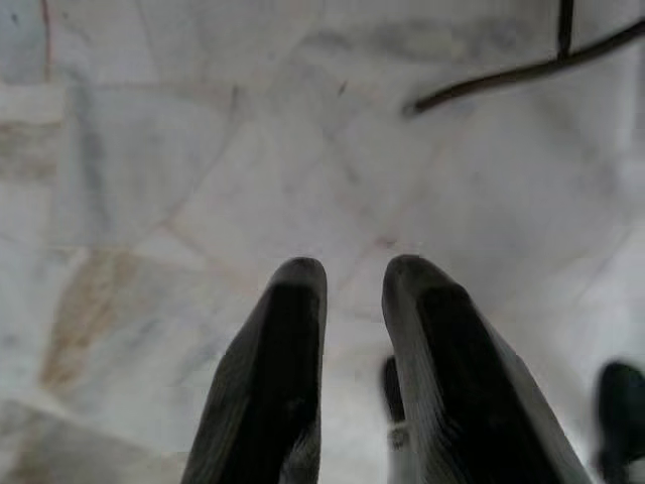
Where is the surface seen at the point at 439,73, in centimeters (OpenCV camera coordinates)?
(19.5, -29.1, 69.7)

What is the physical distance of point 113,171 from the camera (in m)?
0.798

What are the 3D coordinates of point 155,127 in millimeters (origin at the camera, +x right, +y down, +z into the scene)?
(-331, -225, 792)

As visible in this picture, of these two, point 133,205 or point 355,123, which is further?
point 133,205

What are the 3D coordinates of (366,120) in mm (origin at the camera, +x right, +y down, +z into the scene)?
(67, -205, 686)

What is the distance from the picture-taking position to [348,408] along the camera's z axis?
0.639m

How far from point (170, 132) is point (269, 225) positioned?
28.8 centimetres

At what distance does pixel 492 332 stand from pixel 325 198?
2.027 feet

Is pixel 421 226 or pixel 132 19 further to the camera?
pixel 132 19

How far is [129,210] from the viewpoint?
0.780 meters

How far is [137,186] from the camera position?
0.785 metres

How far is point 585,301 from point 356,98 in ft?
1.577

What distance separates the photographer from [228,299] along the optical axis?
68.9 centimetres

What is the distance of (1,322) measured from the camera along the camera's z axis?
79.8 cm

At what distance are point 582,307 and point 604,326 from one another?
0.130ft

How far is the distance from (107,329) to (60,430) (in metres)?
0.219

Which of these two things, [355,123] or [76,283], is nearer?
[355,123]

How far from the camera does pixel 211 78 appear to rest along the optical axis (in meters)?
0.778

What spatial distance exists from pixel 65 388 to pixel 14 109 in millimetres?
575

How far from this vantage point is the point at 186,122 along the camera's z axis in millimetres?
779

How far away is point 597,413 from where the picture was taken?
58.7 centimetres
